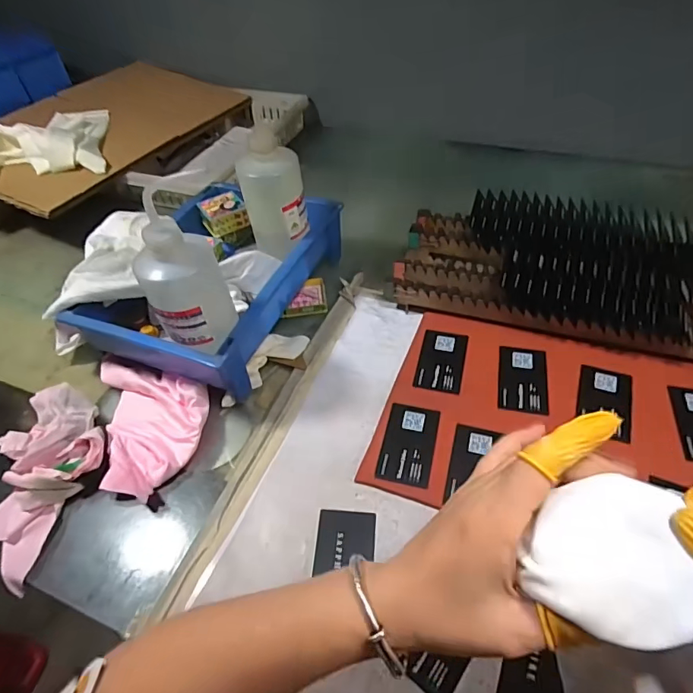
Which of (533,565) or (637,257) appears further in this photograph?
(637,257)

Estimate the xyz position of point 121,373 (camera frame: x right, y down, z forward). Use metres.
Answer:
(-0.259, 0.031, 0.538)

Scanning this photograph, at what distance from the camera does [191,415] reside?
488 millimetres

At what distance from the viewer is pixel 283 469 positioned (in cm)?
45.7

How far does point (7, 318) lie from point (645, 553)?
77.6 cm

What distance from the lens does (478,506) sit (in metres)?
0.209

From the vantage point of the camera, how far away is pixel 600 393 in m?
0.482

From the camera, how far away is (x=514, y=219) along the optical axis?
576 mm

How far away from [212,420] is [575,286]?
40.9 cm

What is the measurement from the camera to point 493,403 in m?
0.483

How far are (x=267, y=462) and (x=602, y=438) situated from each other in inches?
13.04

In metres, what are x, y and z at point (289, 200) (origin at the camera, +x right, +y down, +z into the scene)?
(-0.067, -0.169, 0.542)

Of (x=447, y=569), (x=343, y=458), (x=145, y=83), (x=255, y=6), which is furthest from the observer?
(x=255, y=6)

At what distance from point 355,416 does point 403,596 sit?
0.277 metres

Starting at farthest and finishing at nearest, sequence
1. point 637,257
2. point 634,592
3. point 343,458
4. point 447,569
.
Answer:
point 637,257
point 343,458
point 447,569
point 634,592

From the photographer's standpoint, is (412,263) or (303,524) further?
(412,263)

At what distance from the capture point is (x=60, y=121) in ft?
2.746

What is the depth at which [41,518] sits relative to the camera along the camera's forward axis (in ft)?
1.425

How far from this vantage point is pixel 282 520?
42.0 centimetres

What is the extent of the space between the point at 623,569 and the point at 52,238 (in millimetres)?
889

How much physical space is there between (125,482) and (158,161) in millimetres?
685

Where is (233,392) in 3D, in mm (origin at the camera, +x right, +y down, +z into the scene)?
(-121, 49, 502)

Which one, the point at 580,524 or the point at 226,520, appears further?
the point at 226,520
